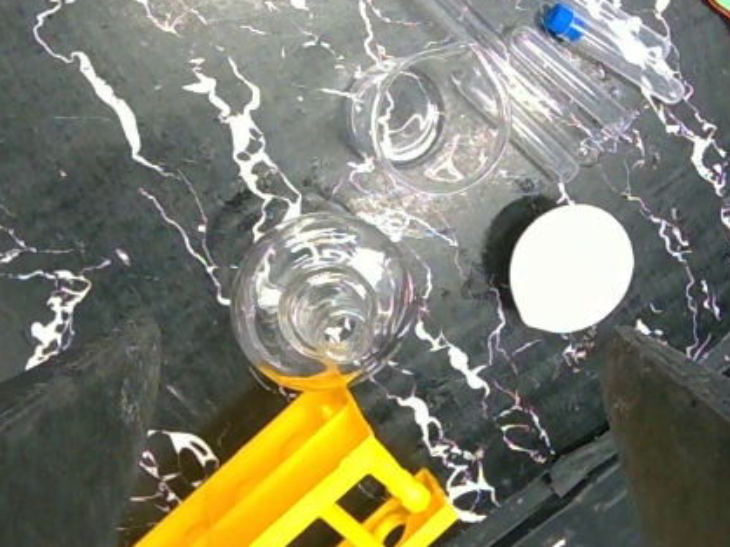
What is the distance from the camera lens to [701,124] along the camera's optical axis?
39.2 centimetres

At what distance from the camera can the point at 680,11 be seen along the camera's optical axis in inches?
14.71

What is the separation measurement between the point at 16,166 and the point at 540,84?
0.24 m

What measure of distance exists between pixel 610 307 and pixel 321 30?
0.20 m

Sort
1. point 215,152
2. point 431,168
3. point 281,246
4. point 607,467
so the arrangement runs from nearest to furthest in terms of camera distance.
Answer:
point 281,246
point 215,152
point 431,168
point 607,467

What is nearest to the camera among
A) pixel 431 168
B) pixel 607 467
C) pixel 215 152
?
pixel 215 152

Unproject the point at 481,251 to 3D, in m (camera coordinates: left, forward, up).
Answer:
(-0.060, 0.383, 0.011)

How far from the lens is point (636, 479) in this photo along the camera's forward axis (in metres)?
0.13

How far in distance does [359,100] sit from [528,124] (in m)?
0.09

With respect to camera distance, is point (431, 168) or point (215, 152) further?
point (431, 168)

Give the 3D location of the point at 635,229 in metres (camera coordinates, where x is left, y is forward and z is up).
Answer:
(-0.145, 0.399, 0.024)

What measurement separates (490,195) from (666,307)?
12.6cm

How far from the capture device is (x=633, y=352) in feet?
0.43

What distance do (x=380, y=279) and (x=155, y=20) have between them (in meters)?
0.15

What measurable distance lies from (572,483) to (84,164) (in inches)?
12.28

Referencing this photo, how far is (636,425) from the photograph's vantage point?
0.13m

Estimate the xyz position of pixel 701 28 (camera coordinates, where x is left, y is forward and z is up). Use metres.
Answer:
(-0.174, 0.379, 0.127)

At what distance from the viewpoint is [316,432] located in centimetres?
34.6

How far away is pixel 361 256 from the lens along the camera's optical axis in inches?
12.53

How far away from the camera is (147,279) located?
35.1 centimetres

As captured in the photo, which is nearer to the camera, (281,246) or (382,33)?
(281,246)

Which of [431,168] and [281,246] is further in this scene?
[431,168]

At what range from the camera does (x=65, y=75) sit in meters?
0.32
